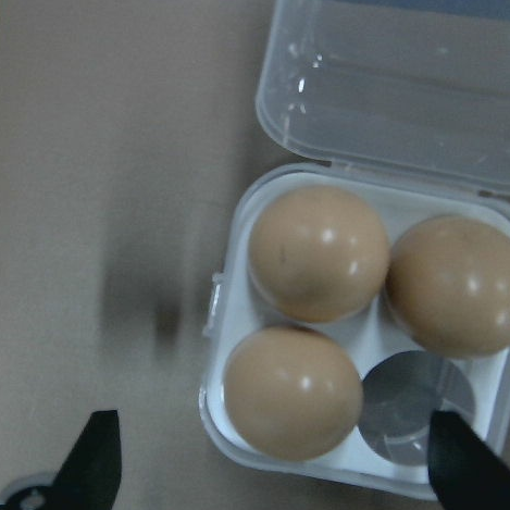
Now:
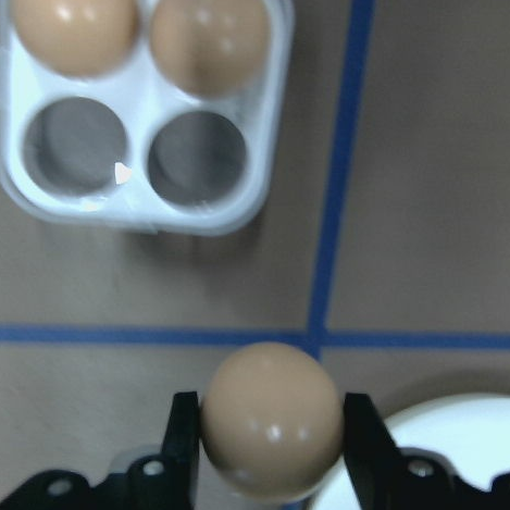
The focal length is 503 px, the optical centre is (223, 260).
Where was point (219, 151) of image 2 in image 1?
[419, 378]
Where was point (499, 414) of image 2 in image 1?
out of view
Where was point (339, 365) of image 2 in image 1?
out of view
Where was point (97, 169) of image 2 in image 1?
hidden
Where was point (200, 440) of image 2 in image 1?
on the gripper
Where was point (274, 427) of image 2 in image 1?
out of view
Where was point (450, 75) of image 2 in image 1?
out of view
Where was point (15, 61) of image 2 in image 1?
[234, 292]
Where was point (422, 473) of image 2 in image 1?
on the gripper
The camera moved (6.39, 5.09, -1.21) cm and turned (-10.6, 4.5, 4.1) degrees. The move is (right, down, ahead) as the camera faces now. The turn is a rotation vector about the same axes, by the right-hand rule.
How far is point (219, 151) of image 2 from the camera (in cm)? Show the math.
Match in image 1: (419, 378)
Lens distortion: small
Corrected for the turn = (419, 378) rotated by (10.6, -4.5, -4.1) degrees = (375, 269)
Parallax in x = 375 − 219 = 156 px
Pixels from centre = 375 − 223 = 152 px
Depth = (focal length × move right − pixels from centre × move ahead) ÷ parallax = (503 × 6.39 − 152 × (-1.21)) ÷ 156 = (3214.17 − (-183.92)) ÷ 156 = 3398.09 ÷ 156 = 21.8 cm
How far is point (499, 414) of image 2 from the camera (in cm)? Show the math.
Match in image 1: out of view, so can't triangulate
Depth ≈ 26.8 cm
